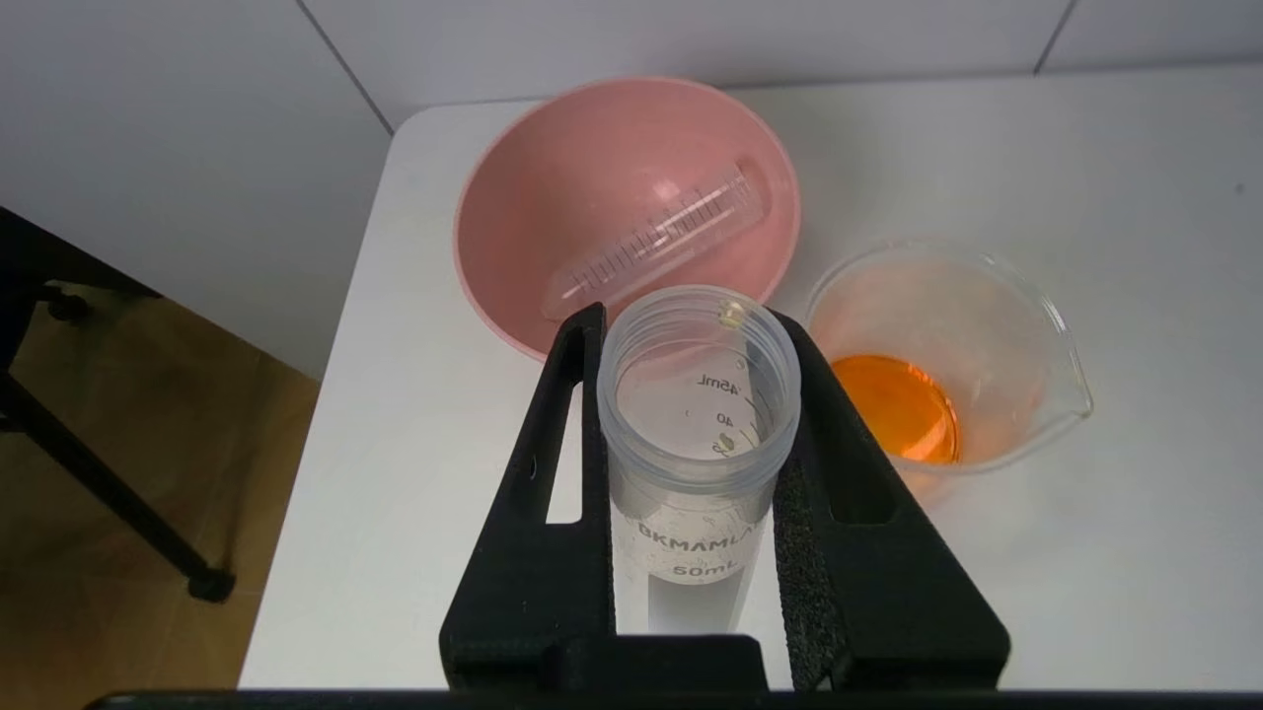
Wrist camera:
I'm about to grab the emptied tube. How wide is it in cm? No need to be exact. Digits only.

3

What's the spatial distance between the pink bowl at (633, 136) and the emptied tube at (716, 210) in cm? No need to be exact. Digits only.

6

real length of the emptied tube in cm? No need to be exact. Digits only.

12

